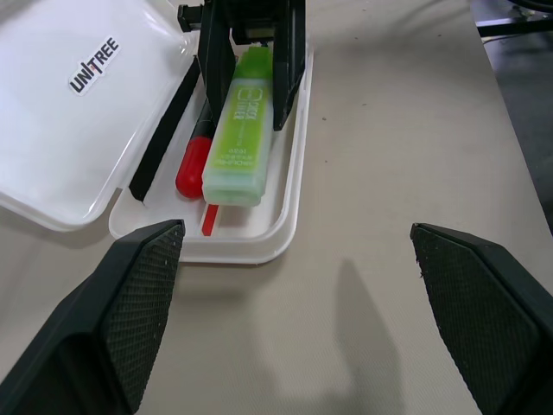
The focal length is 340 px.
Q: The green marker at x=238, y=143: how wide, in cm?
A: 2.5cm
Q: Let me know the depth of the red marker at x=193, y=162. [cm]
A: 16.9cm
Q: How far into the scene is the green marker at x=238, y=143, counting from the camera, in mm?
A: 149mm
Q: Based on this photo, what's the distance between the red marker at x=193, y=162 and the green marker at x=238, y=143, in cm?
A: 3.3cm
